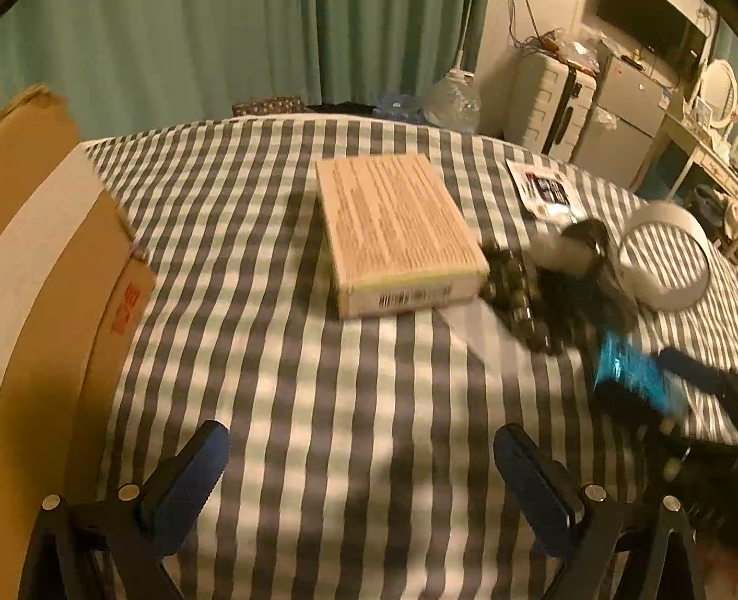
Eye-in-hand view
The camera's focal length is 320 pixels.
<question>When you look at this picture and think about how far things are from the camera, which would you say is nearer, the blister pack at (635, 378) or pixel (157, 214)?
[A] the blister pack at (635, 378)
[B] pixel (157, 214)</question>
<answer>[A] the blister pack at (635, 378)</answer>
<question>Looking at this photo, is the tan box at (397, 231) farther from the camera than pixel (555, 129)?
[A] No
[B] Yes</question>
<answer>[A] No</answer>
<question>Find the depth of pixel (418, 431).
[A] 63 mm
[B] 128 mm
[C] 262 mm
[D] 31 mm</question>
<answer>[B] 128 mm</answer>
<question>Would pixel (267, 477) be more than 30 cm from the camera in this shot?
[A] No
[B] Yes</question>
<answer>[A] No</answer>
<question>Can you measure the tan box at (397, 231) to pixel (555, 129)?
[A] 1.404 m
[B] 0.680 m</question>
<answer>[A] 1.404 m</answer>
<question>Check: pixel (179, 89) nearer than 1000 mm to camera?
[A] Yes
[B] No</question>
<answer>[A] Yes</answer>
